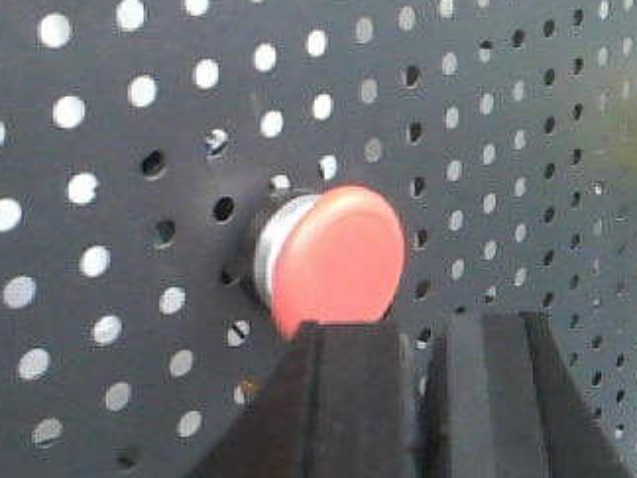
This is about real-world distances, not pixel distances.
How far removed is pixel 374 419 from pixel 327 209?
4.98 inches

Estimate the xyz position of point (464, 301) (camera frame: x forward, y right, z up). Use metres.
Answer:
(0.300, 0.045, -0.020)

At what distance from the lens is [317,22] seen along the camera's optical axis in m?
0.23

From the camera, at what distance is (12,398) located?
0.20 m

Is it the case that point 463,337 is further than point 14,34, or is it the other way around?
point 14,34

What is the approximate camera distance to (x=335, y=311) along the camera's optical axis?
0.22 m

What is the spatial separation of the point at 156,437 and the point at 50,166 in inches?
2.78

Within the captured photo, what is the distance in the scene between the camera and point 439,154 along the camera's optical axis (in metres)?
0.28

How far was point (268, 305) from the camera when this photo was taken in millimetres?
223

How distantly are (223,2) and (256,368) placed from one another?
0.09 metres

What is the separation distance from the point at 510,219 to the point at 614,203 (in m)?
0.06

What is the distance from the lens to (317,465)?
0.284ft

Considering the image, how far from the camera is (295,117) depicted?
0.23 m

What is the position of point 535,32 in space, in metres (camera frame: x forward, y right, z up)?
(0.290, 0.067, 0.063)

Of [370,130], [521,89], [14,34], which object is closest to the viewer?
[14,34]

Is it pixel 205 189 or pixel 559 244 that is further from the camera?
pixel 559 244

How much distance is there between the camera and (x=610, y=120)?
332 mm

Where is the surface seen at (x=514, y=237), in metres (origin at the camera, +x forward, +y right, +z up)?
(0.309, 0.063, 0.000)

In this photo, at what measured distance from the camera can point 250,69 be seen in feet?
0.73

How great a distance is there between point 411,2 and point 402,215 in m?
0.06

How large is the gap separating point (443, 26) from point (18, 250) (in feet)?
0.42

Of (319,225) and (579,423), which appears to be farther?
(319,225)

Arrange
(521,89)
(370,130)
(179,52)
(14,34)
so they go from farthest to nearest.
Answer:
(521,89)
(370,130)
(179,52)
(14,34)
